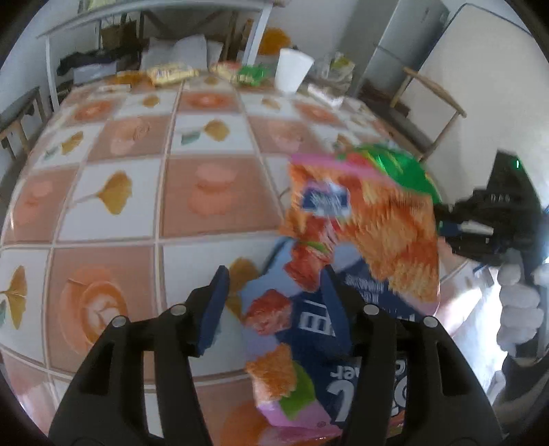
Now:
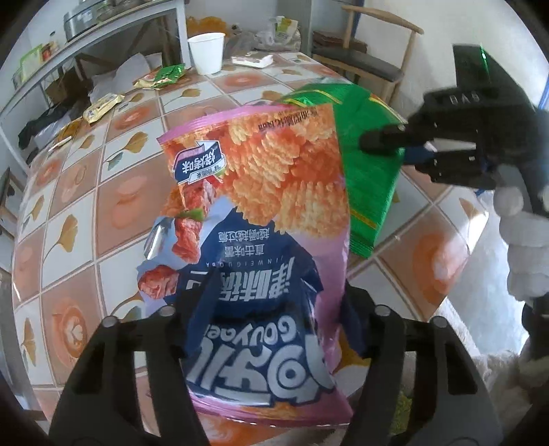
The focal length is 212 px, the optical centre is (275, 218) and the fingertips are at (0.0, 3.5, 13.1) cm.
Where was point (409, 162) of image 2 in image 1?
[444, 234]
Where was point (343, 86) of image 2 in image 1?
[407, 158]
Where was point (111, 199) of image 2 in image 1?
[187, 178]
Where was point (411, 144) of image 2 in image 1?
[451, 221]
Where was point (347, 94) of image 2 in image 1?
[408, 166]
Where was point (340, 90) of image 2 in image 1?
[404, 161]
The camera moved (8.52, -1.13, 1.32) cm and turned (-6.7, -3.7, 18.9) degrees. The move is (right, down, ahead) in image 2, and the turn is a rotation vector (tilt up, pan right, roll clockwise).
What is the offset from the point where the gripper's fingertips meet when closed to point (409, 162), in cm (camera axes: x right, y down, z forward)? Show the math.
Same point in image 1: (444, 234)
Lens distortion: too large to triangulate
Depth ~ 14.9 cm
Right of the camera ~ 11.4 cm
Down from the camera ~ -4.8 cm
From the fingertips = (right, down, depth) - fingertips = (11.4, -4.8, 14.9) - (0.0, 3.5, 13.1) = (11.4, -8.3, 1.8) cm
Between the fingers? no
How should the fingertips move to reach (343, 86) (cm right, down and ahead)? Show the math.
Same point in image 1: (407, 158)
Lens distortion: too large to triangulate
Depth ~ 18.6 cm
Right of the camera ~ 7.3 cm
Down from the camera ~ -14.1 cm
From the fingertips = (right, down, depth) - fingertips = (7.3, -14.1, 18.6) - (0.0, 3.5, 13.1) = (7.3, -17.6, 5.5) cm
Between the fingers? no
